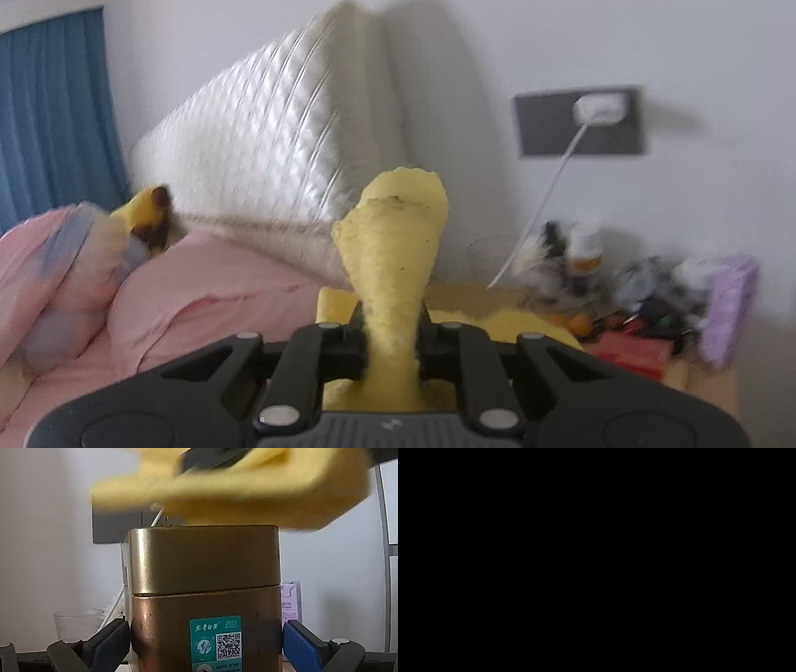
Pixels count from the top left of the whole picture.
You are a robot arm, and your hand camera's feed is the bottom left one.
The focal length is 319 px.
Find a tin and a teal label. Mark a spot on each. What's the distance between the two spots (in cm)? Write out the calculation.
Tin: pixel (206, 626), depth ≈ 12.1 cm
Teal label: pixel (216, 650), depth ≈ 12.1 cm
Offset in the image plane ≈ 1.1 cm
Depth offset = 12.1 − 12.1 = 0.0 cm
Straight-line distance = √(offset in the image plane² + depth offset²) = √(1.1² + 0.0²) = 1.1 cm
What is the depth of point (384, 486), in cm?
55.7
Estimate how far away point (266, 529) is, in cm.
13.1
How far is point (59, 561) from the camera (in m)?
0.548
